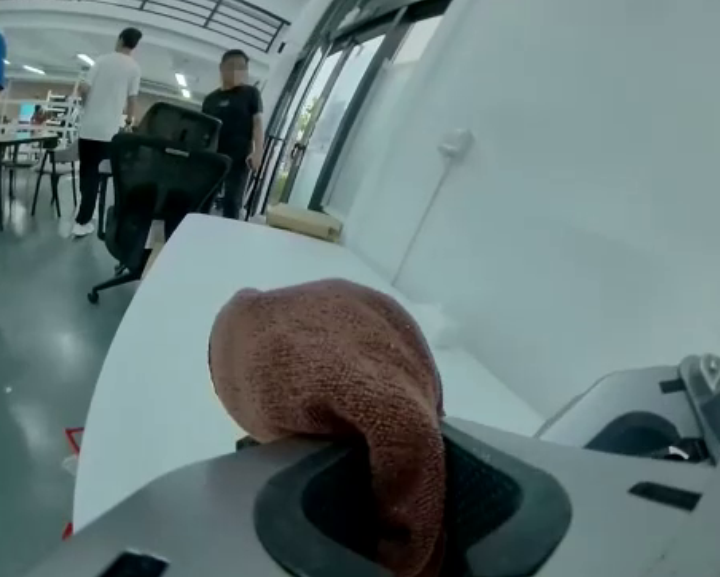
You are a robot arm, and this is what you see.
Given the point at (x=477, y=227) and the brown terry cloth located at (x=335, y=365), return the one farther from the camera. the point at (x=477, y=227)
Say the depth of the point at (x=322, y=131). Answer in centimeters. ~180.0 cm
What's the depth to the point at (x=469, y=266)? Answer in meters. ~0.544 m
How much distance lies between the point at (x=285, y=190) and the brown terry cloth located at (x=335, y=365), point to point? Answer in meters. ~2.390 m
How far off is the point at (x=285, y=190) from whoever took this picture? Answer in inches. ~85.5 in
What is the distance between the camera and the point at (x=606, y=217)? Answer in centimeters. ~31.5 cm
